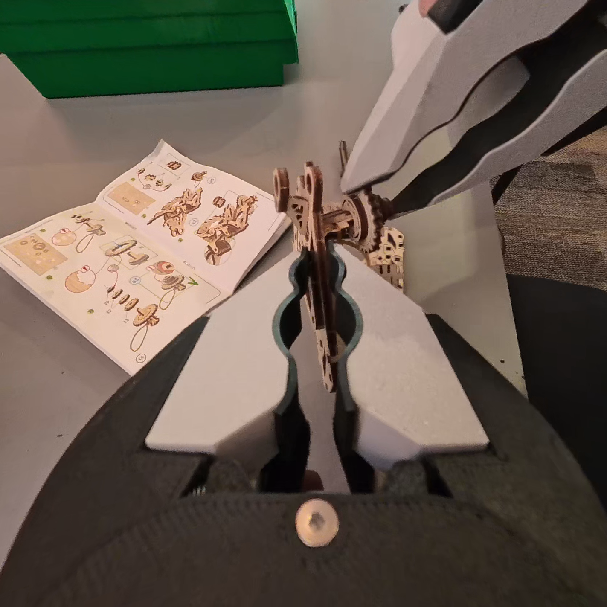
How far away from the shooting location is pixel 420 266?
27.6 centimetres

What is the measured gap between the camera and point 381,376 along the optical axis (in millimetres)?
77

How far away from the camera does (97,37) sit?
12.55 inches

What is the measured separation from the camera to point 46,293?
0.254 metres

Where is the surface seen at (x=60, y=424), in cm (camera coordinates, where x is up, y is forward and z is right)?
(-7.8, 24.0, -15.8)

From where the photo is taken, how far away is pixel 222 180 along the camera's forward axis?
0.300 meters

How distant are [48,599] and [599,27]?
18.2cm

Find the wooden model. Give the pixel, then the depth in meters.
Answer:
(315,225), 0.135 meters

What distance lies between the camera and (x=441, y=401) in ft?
0.233

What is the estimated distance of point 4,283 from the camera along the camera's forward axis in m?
0.287

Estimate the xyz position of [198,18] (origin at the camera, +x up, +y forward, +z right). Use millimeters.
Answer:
(263, 305, -95)

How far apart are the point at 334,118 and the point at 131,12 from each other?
0.666ft

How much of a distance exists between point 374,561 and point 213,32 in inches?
16.11

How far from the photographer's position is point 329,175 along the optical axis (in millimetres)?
320
